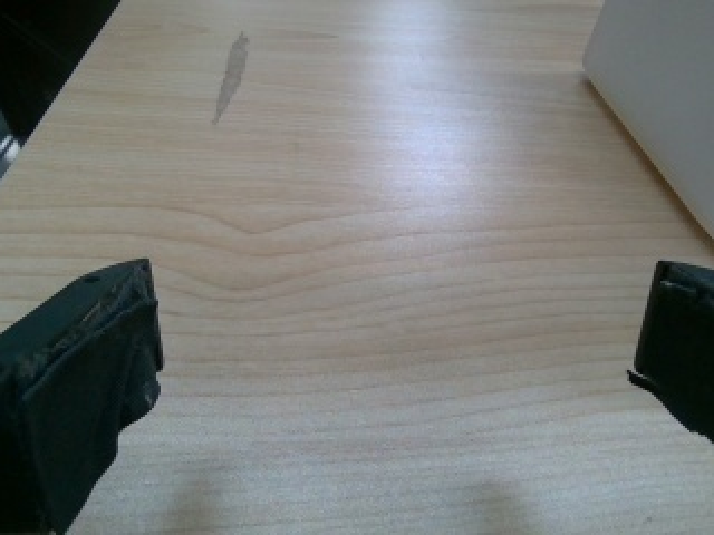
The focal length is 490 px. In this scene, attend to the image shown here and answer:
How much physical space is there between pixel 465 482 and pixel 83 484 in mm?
84

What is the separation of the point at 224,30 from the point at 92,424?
0.255 meters

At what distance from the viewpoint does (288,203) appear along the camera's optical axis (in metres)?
0.175

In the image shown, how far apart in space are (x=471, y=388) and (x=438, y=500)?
0.032 metres

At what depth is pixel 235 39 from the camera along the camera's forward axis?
26.1 centimetres

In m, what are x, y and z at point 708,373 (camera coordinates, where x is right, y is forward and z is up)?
(0.055, 0.077, -0.017)

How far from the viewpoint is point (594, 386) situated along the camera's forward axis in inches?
5.38

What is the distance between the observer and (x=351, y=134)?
20.9 centimetres

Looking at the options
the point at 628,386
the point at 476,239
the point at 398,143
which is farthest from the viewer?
the point at 398,143

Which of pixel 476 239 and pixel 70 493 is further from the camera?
pixel 476 239

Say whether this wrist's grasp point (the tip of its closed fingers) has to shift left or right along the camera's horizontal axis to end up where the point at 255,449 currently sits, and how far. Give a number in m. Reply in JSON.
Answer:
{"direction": "left", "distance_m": 0.032}

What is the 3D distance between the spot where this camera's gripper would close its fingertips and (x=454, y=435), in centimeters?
4.0

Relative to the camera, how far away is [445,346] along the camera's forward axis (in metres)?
0.141

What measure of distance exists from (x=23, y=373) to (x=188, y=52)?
0.232 m

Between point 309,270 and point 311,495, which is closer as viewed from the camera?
point 311,495

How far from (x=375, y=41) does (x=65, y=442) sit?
26.8 cm

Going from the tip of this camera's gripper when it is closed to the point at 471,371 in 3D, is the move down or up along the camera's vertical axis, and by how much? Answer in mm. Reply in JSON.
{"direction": "down", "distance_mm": 22}

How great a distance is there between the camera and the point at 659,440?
12.8 cm

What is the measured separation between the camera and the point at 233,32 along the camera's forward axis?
26.6 centimetres

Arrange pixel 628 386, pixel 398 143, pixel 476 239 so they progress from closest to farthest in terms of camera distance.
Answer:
1. pixel 628 386
2. pixel 476 239
3. pixel 398 143

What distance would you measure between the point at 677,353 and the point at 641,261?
0.342ft

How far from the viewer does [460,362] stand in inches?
5.43

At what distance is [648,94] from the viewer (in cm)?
21.1

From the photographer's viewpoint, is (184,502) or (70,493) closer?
(70,493)

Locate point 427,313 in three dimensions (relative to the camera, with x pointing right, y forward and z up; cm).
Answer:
(2.1, 14.8, -1.4)

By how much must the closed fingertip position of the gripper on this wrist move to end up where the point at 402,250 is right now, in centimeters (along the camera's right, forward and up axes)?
(0.8, 5.2, 1.3)

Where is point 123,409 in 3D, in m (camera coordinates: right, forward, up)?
(-0.037, 0.075, -0.022)
